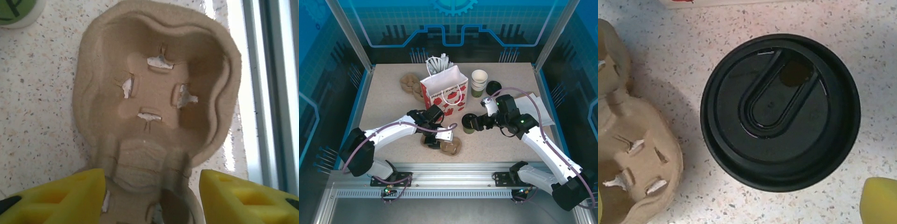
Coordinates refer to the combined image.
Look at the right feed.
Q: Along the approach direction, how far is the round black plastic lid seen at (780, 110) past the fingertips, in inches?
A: ~3.0 inches
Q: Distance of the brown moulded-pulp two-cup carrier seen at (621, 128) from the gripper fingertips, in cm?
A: ~23.1 centimetres
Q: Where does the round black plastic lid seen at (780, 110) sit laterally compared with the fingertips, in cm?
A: 2.7 centimetres to the right
